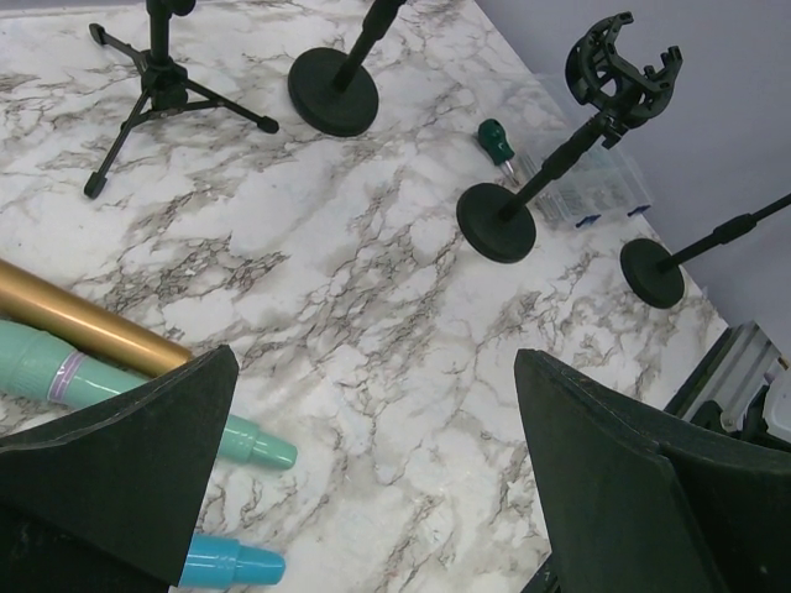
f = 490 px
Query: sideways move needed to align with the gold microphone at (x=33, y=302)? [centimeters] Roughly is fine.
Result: Left 24 cm.
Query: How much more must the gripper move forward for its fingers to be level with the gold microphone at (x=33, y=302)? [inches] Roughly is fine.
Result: Roughly 5 in.
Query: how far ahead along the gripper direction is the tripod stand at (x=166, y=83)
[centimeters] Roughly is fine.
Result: Roughly 34 cm.
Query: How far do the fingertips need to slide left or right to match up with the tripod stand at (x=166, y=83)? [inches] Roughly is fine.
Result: Left 8 in.
